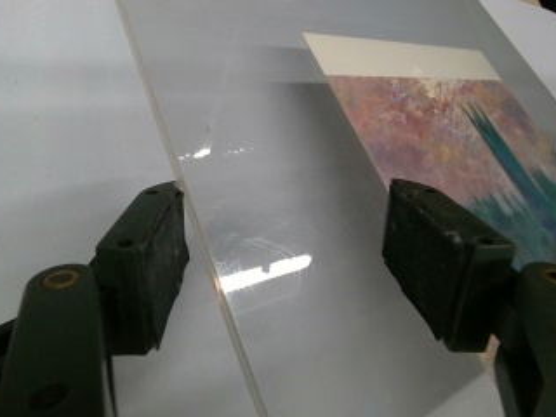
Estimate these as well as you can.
Prompt: At which pixel can you see any sheet, and how far away, in m? (Use "n/a" if it's out of view.)
Response: (284, 131), 0.16 m

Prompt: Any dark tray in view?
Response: No.

Prompt: Compute the depth of the spot at (249, 28) in camera coordinates. In m, please. A rough figure will do. Number only.
Response: 0.17

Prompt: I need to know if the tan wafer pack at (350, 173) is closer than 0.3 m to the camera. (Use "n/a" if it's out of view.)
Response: n/a

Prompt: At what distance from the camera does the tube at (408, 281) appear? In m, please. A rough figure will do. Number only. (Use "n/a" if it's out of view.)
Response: n/a

